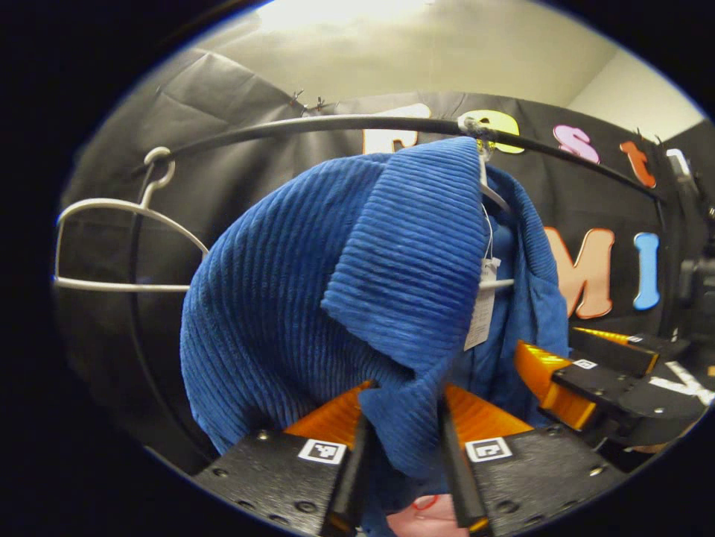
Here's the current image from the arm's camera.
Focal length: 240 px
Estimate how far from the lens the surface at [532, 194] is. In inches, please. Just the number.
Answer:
19.0
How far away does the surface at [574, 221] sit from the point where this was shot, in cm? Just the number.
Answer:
43.3
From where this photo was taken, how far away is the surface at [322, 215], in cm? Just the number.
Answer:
9.9
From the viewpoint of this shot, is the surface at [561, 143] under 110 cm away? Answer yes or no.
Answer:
Yes
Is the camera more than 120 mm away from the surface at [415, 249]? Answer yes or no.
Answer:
No
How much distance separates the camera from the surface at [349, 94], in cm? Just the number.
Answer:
75.9
